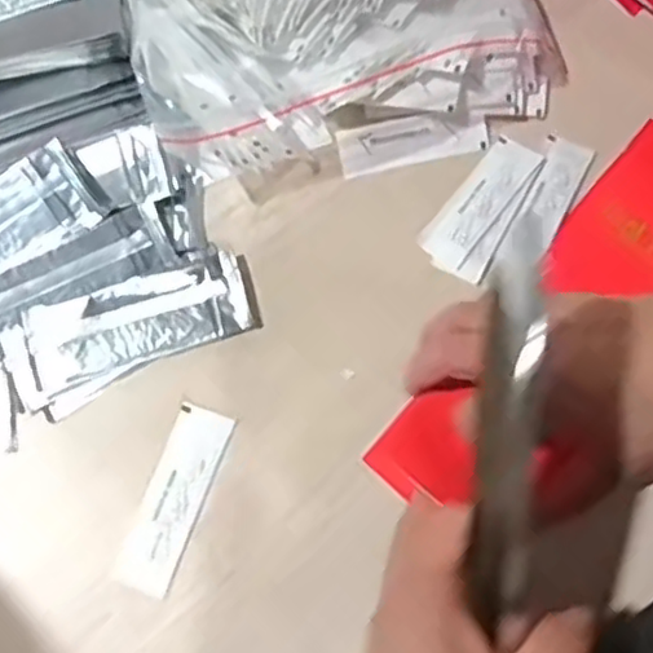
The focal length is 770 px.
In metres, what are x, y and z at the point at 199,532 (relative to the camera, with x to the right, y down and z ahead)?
(-0.066, 0.104, 0.412)

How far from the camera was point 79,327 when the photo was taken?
0.434 metres

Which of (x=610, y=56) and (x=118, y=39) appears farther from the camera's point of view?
(x=610, y=56)

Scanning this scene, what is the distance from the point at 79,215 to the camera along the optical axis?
0.436m

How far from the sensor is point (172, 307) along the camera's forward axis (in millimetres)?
435

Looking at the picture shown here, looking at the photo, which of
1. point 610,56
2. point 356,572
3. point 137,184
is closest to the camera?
point 356,572

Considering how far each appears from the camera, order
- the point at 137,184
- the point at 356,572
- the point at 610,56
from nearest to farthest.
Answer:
the point at 356,572, the point at 137,184, the point at 610,56

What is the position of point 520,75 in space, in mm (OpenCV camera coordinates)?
(120, -155, 461)

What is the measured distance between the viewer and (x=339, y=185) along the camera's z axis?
466 mm

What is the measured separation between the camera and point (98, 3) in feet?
1.515

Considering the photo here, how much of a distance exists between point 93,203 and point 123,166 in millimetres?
28

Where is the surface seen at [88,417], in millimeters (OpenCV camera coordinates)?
(-130, 48, 427)

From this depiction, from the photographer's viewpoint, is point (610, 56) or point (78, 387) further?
point (610, 56)

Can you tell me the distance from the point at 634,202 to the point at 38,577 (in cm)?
37.9

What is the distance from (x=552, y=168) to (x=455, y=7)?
0.123 metres

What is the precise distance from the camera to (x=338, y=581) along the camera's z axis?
39.9cm

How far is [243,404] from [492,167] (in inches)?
8.06

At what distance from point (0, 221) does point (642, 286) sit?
14.18 inches

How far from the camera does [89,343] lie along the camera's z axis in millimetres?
434

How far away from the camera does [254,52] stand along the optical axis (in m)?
0.447

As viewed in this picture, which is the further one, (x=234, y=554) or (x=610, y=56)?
(x=610, y=56)

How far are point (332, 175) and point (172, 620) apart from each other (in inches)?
10.18

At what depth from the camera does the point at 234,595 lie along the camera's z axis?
0.402 m
